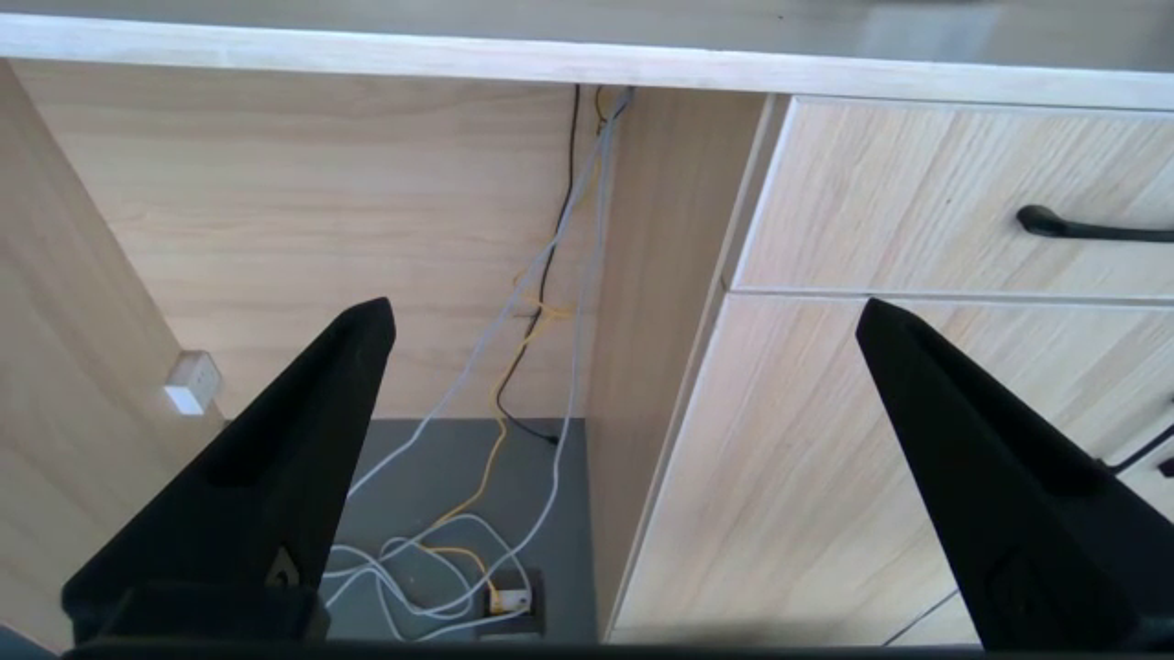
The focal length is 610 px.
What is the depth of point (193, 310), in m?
1.052
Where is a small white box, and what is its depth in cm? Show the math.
Pixel: (189, 384)
Edges: (178, 413), (208, 352)
Apparent span = √((208 − 178)² + (413 − 352)²) = 68 px
Real span ≈ 11.9 cm
Depth = focal length × real span ÷ apparent span = 610 × 11.9 ÷ 68 = 106.8 cm
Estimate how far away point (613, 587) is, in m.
0.840
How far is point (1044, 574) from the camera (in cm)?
7.8
